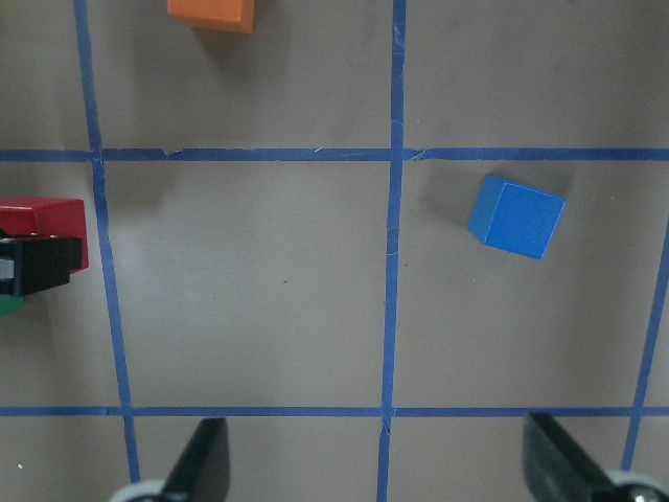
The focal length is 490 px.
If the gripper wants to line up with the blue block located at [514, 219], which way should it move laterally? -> right
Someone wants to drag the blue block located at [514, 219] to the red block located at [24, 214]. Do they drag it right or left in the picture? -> left
